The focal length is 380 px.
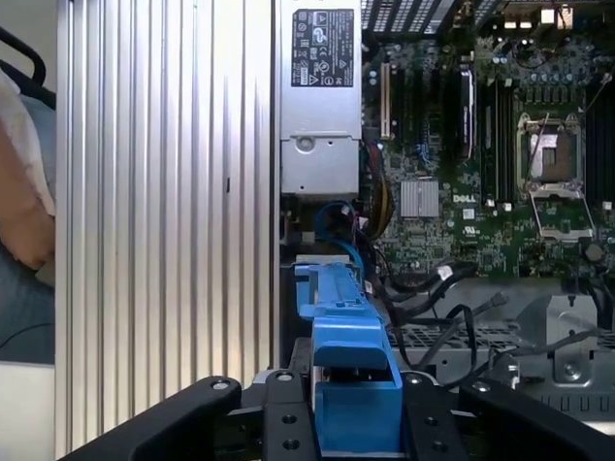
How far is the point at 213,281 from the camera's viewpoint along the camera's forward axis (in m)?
0.478

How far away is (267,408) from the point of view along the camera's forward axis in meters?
0.096

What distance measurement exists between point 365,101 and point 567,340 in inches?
12.47

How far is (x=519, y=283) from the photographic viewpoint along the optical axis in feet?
1.492

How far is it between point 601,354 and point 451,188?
0.222 m

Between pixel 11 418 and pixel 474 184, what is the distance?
735 mm

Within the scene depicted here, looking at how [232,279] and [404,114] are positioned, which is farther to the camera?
[232,279]

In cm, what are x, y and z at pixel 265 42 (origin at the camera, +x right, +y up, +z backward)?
(-5.3, 23.6, -48.1)

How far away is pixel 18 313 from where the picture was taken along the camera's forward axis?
2.363 feet

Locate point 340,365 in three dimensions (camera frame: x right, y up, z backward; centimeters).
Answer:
(0.9, -3.7, -10.5)

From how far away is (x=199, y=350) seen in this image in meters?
0.478

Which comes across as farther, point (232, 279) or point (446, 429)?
point (232, 279)

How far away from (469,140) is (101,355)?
1.643ft

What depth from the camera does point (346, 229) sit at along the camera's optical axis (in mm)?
379

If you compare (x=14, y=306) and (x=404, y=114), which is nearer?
(x=404, y=114)

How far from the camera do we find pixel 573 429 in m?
0.088

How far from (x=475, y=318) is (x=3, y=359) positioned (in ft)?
2.523

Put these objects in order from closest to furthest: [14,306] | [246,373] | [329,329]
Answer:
[329,329] < [246,373] < [14,306]

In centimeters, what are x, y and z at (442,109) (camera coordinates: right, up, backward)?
(15.8, 14.2, -44.8)

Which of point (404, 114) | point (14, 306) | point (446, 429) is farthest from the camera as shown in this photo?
point (14, 306)

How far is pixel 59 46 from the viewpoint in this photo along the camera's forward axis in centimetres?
48.4

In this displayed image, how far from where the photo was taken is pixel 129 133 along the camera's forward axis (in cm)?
48.0

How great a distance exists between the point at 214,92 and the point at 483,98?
12.66 inches
